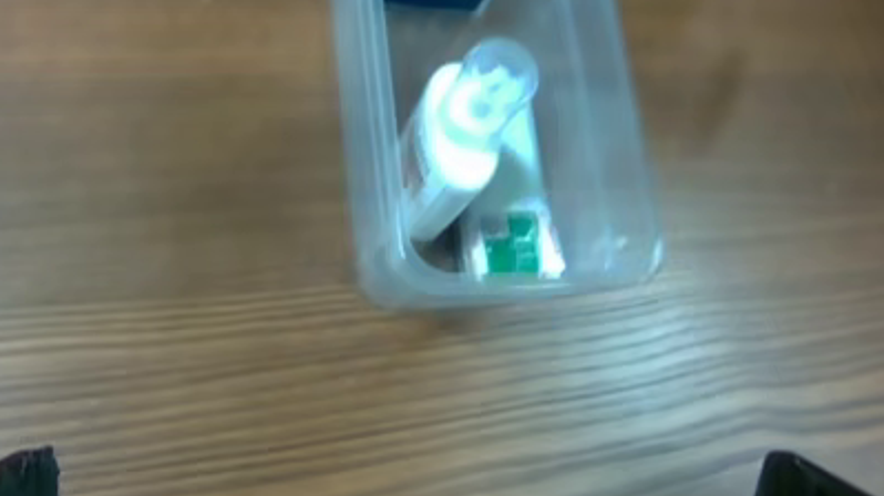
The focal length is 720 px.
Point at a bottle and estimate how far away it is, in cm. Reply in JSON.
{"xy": [481, 89], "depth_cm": 28.6}
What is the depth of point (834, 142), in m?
0.53
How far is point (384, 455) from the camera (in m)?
0.36
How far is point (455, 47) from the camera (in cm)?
44.8
